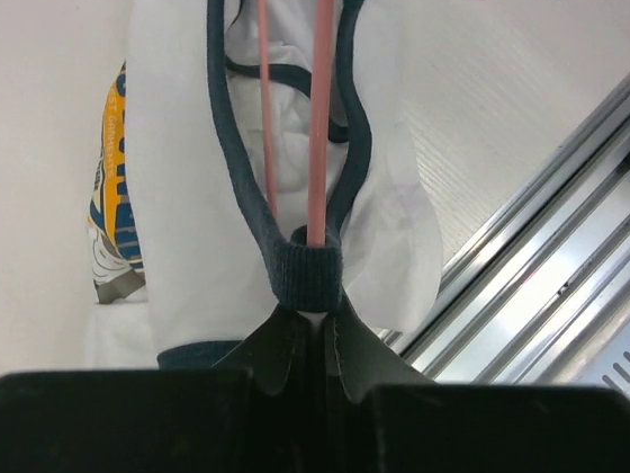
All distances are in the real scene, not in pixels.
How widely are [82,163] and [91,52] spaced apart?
3.13 inches

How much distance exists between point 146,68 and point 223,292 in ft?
0.41

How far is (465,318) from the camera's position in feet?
1.00

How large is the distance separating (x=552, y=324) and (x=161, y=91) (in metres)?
0.29

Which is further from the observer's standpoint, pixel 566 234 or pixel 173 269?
pixel 566 234

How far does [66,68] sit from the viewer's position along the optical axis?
1.002 feet

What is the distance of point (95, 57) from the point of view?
12.06 inches

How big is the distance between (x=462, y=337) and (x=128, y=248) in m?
0.23

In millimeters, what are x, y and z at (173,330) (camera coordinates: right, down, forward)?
(-77, 51, 238)

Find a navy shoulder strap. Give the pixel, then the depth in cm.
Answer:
[306,278], 11.0 cm

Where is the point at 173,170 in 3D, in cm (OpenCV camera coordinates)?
(-7.5, -3.5, 23.2)

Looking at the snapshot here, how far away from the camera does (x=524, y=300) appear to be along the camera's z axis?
0.31 meters

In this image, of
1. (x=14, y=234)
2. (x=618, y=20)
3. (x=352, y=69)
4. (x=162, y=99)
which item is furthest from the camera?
(x=618, y=20)

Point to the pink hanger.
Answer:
(320, 124)

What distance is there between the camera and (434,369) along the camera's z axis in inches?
11.91

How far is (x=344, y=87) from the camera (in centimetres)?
24.2

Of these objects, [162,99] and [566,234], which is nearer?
[162,99]

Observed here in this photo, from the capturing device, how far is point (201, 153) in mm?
232

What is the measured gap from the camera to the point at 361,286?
0.910 ft
